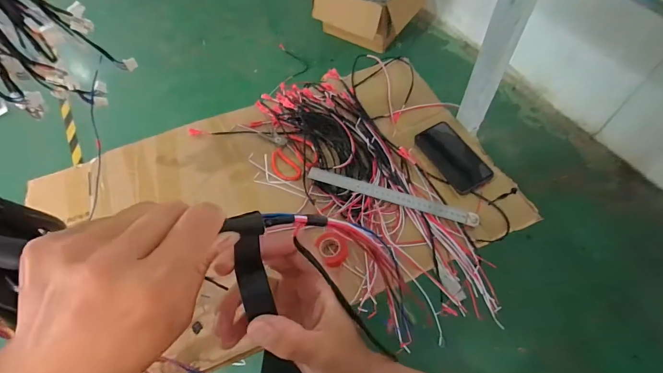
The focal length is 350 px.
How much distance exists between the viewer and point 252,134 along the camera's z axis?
2.455 ft

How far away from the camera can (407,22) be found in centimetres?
164.6

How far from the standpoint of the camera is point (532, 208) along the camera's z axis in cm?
60.7

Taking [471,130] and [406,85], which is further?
[406,85]

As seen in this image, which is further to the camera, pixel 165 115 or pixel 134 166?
pixel 165 115

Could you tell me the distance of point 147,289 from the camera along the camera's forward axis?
0.532 ft

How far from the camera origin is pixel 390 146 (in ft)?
2.355

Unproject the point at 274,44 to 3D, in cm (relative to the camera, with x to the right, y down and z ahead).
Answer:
(-29.4, -73.6, 179.8)

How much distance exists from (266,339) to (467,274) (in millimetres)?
471

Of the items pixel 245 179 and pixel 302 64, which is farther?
pixel 302 64

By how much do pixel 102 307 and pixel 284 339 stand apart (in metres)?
0.097

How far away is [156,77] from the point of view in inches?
77.34

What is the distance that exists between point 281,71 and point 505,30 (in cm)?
136.3

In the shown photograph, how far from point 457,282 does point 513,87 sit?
4.076 ft

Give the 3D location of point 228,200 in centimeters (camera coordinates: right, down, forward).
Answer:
(-20.9, 2.9, 70.3)

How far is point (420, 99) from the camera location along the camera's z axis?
763 millimetres

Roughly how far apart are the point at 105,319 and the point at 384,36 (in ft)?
5.430

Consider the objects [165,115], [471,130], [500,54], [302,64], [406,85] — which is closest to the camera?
[500,54]

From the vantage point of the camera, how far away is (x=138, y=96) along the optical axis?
6.505ft

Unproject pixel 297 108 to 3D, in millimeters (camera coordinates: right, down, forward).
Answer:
(-75, -173, 771)

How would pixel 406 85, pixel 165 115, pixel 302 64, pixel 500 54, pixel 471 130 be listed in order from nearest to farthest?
pixel 500 54, pixel 471 130, pixel 406 85, pixel 302 64, pixel 165 115

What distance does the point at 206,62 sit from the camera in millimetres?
1906

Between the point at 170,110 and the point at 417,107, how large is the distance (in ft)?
5.438
